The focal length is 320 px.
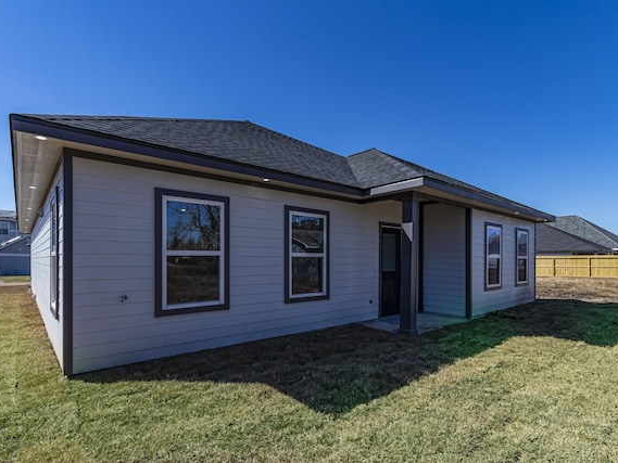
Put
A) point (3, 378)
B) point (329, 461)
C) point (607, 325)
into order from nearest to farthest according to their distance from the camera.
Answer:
point (329, 461) → point (3, 378) → point (607, 325)

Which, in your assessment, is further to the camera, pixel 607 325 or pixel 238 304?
pixel 607 325

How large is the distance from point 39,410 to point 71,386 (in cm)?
50

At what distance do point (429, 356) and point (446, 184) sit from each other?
9.78ft

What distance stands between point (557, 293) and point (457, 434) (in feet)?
42.2

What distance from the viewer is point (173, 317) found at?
13.8 feet

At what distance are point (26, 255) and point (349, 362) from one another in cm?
3656

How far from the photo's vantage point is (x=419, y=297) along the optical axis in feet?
26.5

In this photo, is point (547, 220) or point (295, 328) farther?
point (547, 220)

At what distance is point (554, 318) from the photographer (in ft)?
24.0

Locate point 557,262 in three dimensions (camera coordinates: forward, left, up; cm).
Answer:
(2029, -1535, -195)

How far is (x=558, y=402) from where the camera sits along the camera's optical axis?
3.06 metres

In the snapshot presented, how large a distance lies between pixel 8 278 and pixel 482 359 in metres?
31.0

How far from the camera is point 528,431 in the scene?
8.32 feet

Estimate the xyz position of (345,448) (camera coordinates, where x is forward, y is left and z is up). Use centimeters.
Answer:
(223, -25, -151)

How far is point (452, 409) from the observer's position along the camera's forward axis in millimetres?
2867

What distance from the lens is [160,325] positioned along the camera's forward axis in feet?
13.5

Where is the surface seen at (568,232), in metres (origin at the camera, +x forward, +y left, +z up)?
(28.80, -22.71, -0.10)

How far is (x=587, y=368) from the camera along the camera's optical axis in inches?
159

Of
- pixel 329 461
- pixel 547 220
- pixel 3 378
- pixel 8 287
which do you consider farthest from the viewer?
pixel 8 287

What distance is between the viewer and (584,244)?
1001 inches

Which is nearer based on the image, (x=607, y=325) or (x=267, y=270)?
(x=267, y=270)

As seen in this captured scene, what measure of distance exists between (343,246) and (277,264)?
159 cm
